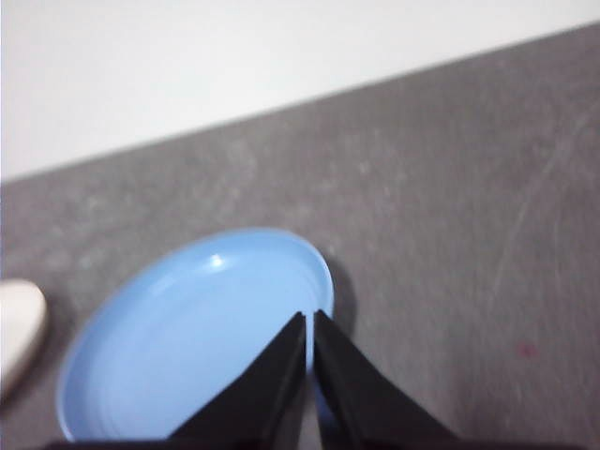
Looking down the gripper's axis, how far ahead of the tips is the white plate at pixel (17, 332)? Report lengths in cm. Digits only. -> 22
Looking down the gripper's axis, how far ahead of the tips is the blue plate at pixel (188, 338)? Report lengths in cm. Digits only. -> 16
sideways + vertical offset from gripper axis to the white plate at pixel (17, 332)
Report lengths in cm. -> left: 26 and down: 16
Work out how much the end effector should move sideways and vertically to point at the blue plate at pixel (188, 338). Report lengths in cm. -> left: 9 and down: 12
